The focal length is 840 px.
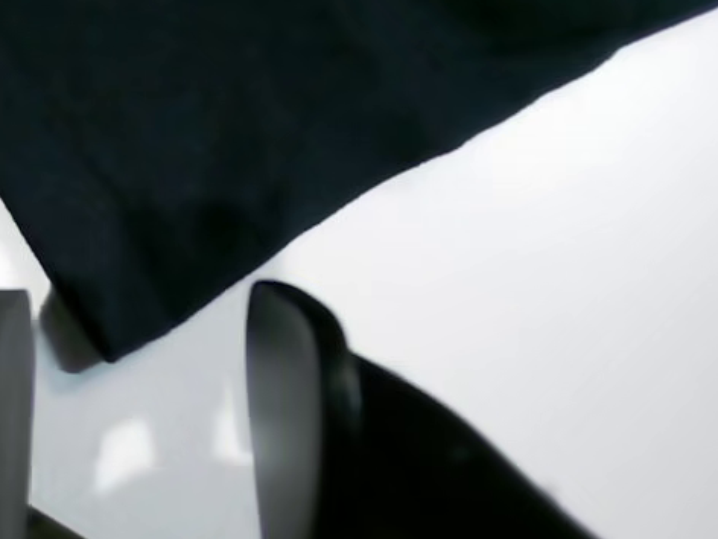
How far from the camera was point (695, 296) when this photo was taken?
0.278 metres

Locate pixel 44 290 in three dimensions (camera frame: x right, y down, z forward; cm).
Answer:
(-7.9, 0.5, 20.0)

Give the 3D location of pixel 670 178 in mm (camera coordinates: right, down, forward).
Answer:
(84, -25, 273)

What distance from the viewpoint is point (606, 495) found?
0.269 meters

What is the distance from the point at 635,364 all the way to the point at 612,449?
0.026m

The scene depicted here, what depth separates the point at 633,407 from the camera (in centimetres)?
27.2

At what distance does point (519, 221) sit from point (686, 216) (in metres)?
0.053

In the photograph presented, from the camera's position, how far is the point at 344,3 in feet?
0.745

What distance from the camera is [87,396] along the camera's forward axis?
0.206m

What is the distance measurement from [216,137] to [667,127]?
0.132 metres

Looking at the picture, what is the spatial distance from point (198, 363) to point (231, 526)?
0.046 meters

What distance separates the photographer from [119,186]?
0.204 metres

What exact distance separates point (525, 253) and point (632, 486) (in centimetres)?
7.8

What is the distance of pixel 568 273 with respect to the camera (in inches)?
10.27

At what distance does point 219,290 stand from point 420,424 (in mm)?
137

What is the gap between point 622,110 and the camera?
266 mm

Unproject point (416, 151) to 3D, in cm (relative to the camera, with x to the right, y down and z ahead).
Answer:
(1.3, -3.1, 23.6)

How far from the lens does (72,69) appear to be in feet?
0.654
